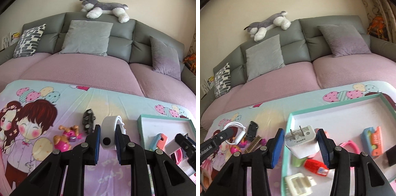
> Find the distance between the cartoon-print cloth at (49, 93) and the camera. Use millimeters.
314 mm
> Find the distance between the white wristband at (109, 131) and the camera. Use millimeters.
101 mm
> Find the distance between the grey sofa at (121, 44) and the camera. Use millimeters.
777 mm
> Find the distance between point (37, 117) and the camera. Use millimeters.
233 mm
